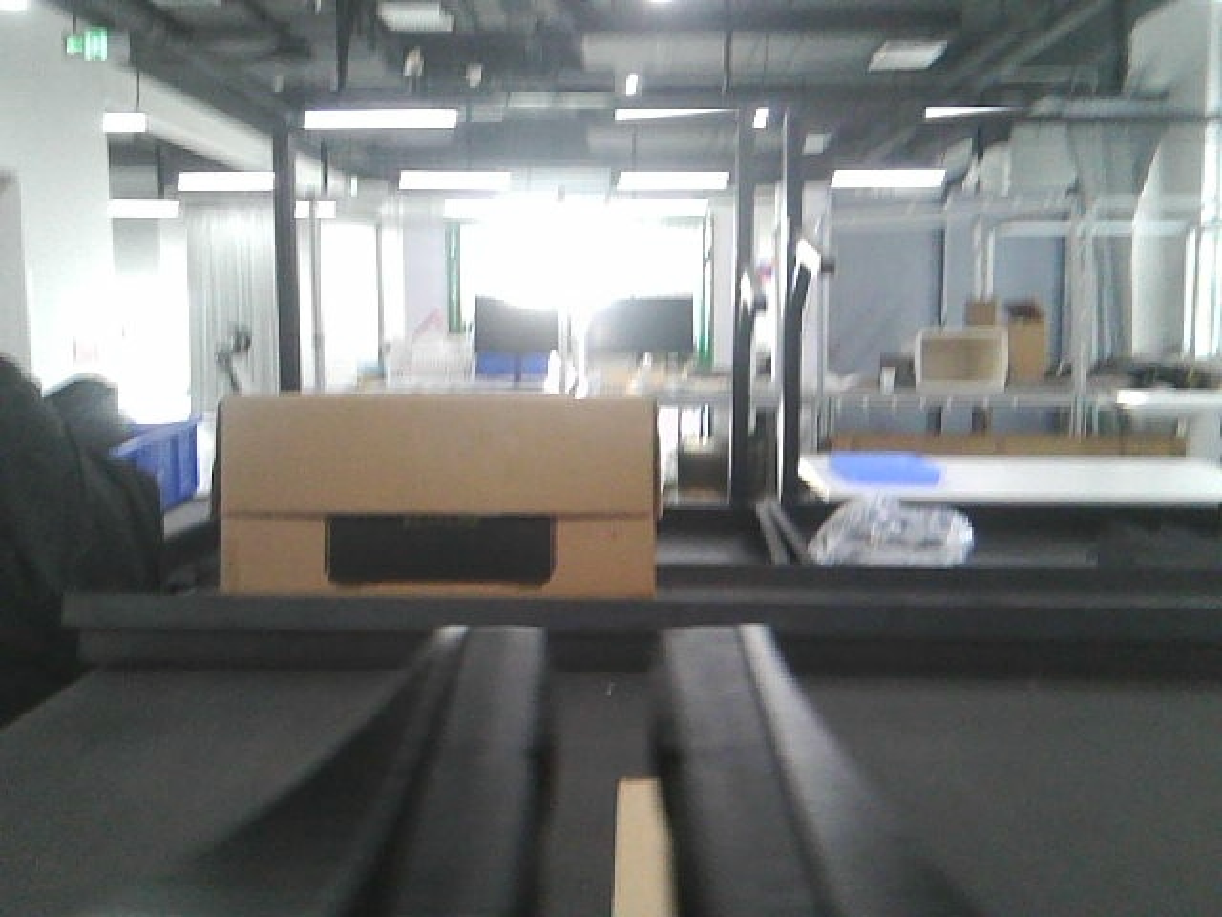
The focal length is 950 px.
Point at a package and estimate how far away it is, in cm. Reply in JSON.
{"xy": [871, 530], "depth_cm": 177.6}
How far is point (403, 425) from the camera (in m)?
1.040
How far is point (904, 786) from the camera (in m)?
0.771
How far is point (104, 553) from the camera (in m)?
1.271
